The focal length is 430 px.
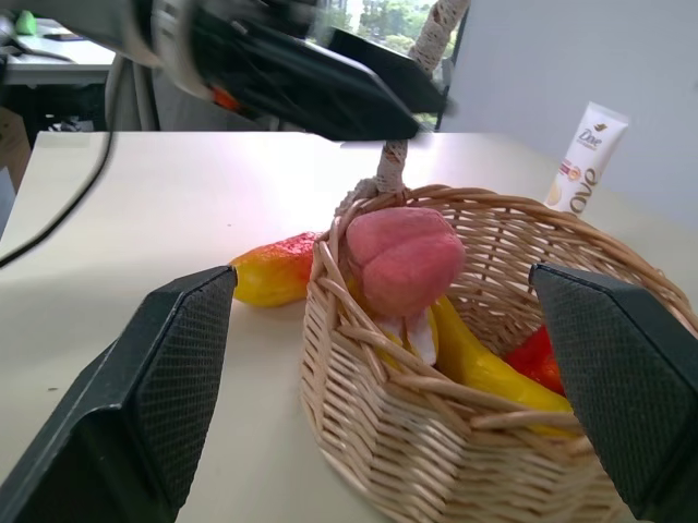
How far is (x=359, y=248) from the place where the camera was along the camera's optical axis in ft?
0.785

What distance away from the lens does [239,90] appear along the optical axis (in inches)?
6.44

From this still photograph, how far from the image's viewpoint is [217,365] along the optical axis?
0.086 m

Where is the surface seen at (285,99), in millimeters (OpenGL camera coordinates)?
(-22, 59, -156)

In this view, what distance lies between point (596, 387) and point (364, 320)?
4.11 inches

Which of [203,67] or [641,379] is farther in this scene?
[203,67]

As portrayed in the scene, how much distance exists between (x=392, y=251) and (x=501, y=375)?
94mm

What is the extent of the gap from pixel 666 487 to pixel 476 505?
137mm

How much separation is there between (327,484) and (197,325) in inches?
7.02

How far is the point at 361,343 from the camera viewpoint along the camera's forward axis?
0.173 metres

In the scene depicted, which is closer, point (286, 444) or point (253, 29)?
point (253, 29)

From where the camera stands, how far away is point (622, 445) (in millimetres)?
70

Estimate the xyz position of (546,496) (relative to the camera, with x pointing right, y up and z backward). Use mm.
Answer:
(83, -97, -175)

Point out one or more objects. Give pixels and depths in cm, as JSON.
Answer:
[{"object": "peach", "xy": [402, 259], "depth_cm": 23.3}]

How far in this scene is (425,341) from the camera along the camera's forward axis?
24.3 cm

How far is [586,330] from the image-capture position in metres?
0.081

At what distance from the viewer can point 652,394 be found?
0.209 ft

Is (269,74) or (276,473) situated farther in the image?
(276,473)
